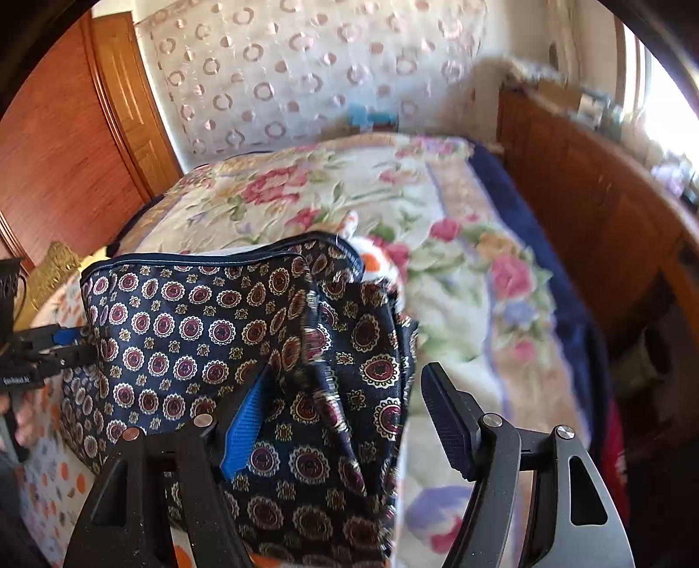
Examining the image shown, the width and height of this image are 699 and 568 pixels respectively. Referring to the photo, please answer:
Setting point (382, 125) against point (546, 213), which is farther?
point (382, 125)

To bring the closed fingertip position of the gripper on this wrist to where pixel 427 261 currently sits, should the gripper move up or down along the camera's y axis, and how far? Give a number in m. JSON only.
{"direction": "up", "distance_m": 0.108}

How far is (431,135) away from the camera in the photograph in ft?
4.790

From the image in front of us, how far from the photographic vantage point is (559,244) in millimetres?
954

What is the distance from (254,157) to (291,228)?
2.208 ft

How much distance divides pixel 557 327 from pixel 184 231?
1053 millimetres

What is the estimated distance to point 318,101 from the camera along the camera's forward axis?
138.1 centimetres

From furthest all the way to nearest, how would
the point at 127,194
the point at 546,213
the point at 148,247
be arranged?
the point at 546,213
the point at 127,194
the point at 148,247

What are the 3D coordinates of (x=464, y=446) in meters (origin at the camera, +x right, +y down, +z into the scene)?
(0.033, 0.044, 0.066)

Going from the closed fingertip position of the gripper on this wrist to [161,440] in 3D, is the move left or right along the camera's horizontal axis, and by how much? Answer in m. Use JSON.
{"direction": "left", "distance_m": 0.059}

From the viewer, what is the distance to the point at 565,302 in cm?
42.5

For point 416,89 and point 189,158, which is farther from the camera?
point 189,158

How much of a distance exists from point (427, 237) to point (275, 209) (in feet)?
1.491

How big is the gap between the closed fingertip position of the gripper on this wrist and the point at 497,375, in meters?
0.341

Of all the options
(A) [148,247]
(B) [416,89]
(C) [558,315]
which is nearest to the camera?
(C) [558,315]

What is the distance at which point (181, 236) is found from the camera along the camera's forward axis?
2.460 feet

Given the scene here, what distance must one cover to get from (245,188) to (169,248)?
0.363m

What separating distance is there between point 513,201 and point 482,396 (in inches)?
23.43

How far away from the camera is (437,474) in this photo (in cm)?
29.0

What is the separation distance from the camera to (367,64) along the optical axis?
1171mm

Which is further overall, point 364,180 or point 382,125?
point 382,125

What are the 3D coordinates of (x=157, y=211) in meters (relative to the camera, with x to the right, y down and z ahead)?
(-0.786, -0.343, 0.855)

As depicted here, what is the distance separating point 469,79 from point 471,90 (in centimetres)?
7.3

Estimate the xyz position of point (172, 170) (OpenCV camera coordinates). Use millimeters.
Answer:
(-1401, -991, 1625)

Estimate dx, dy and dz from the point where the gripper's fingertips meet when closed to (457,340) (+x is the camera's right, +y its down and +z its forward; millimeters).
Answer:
(174, 36, 287)

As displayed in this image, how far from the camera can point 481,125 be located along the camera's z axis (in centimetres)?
134.4

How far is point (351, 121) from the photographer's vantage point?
1.438 meters
